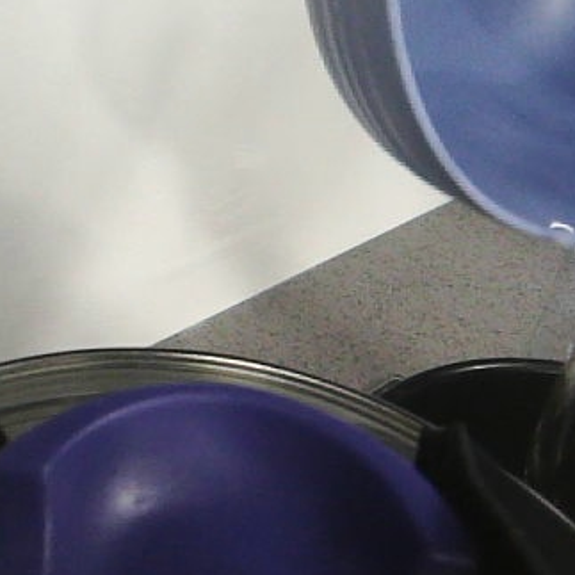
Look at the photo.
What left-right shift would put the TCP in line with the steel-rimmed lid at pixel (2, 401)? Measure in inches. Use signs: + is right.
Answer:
-1.6
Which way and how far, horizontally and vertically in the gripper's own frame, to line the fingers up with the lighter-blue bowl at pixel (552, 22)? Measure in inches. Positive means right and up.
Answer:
(3.9, 1.6)
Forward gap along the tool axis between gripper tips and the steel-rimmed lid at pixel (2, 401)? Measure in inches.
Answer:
2.0
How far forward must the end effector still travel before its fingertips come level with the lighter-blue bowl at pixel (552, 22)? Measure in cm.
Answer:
16.0
